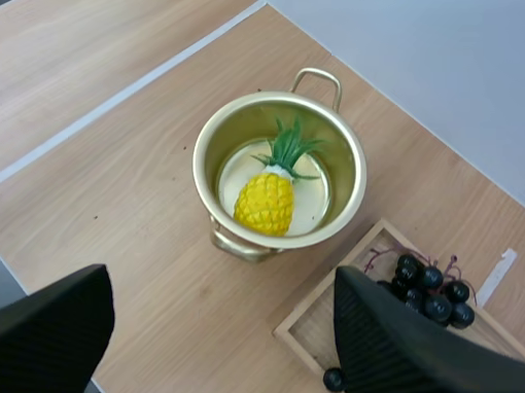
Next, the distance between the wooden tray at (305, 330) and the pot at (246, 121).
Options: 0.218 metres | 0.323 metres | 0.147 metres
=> 0.218 metres
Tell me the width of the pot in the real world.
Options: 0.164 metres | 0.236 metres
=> 0.164 metres
